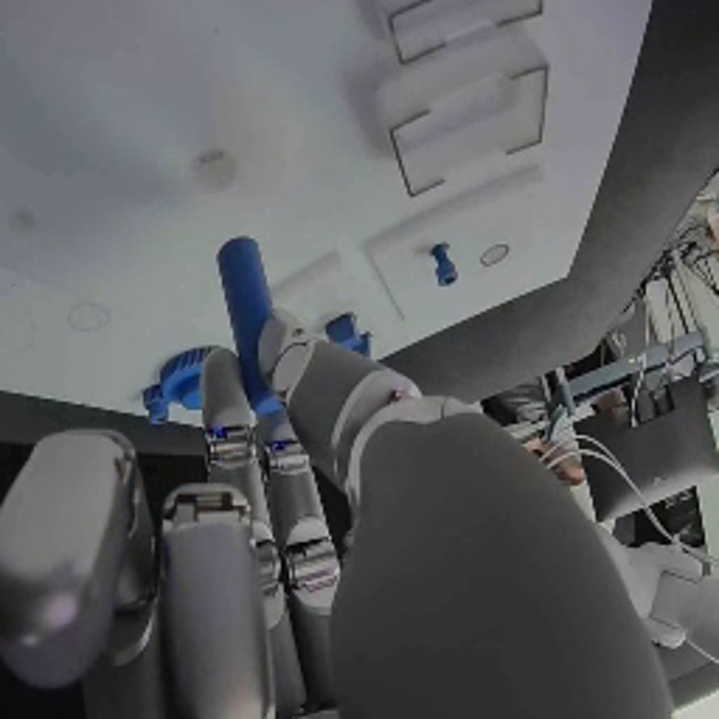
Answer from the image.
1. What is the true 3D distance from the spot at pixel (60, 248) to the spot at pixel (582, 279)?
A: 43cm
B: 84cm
A
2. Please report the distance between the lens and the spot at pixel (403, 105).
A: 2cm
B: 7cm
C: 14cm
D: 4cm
C
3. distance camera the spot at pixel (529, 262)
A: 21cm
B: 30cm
B
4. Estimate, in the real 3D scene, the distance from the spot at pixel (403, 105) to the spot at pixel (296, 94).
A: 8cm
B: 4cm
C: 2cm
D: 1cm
B
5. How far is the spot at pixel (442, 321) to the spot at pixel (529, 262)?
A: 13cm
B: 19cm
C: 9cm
C
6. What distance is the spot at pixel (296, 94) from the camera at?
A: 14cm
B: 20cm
A
